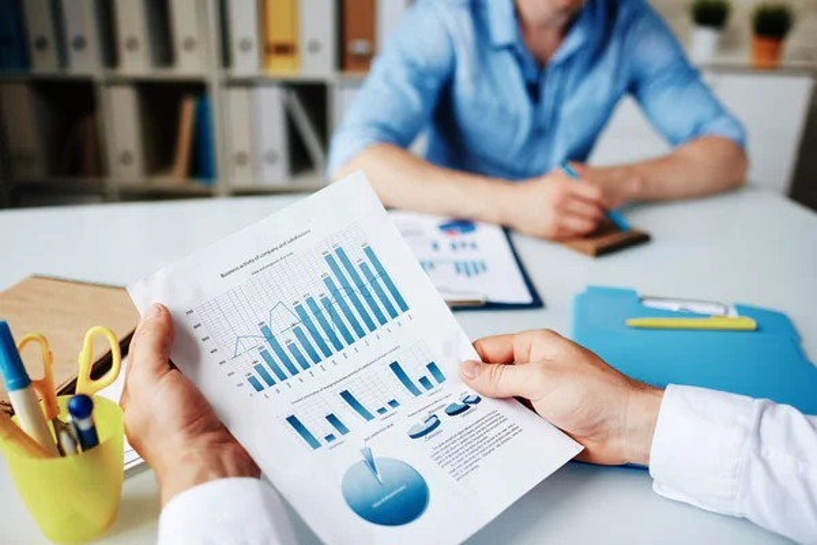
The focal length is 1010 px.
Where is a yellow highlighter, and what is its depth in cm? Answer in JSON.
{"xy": [695, 323], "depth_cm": 105.5}
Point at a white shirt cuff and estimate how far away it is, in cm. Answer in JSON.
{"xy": [701, 447], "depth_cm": 85.3}
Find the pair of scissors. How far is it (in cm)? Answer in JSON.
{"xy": [81, 378], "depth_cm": 84.2}
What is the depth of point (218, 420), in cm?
82.4
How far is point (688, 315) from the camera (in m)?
1.083
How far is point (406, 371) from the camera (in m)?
0.891
